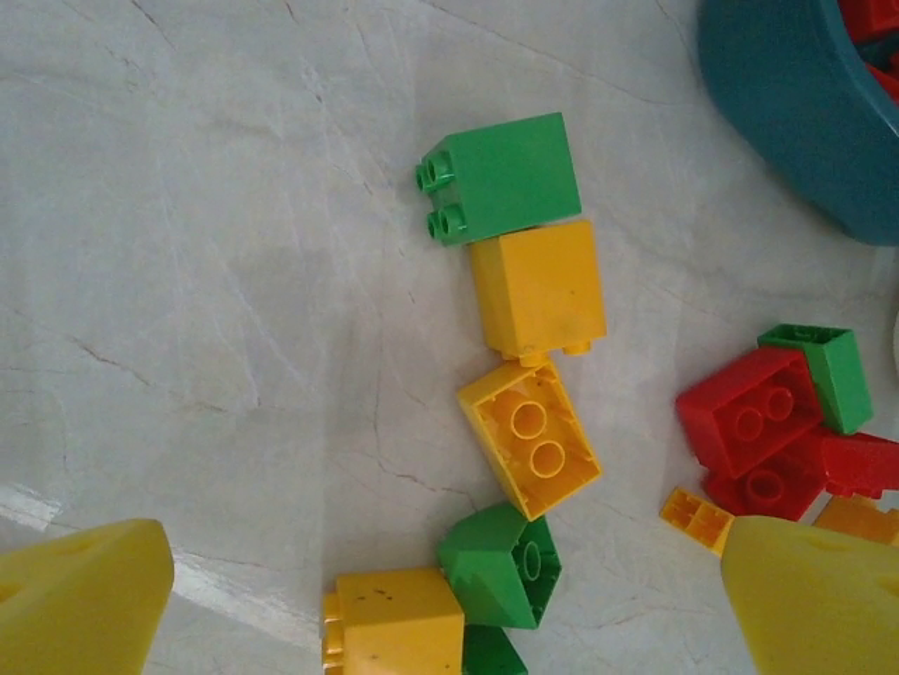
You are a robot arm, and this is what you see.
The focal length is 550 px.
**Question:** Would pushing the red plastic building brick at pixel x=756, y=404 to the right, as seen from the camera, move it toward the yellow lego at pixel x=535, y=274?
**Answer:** no

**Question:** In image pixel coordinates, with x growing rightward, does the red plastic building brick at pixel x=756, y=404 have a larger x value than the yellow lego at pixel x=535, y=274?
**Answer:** yes

